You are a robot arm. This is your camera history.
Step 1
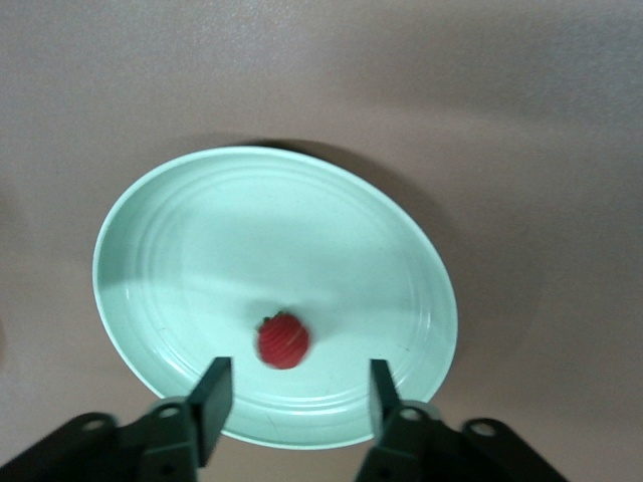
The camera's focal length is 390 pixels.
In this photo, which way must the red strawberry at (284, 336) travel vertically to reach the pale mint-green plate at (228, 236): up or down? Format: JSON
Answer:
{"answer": "up"}
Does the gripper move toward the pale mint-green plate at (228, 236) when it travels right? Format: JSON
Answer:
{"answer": false}
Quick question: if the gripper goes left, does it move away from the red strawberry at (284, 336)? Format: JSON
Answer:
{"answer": false}
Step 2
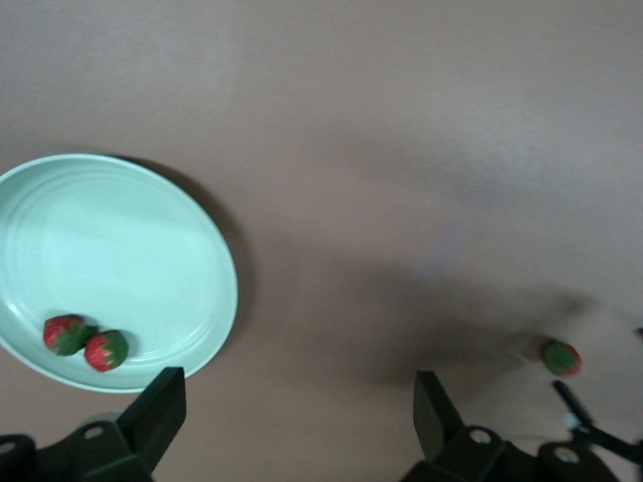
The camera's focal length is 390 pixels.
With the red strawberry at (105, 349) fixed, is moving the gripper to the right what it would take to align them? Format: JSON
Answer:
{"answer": false}
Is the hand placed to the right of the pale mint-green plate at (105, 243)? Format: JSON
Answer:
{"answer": true}
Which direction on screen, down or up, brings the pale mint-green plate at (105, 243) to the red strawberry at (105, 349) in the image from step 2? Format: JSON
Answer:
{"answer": "down"}
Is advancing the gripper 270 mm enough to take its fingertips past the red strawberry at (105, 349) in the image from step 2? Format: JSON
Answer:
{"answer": true}
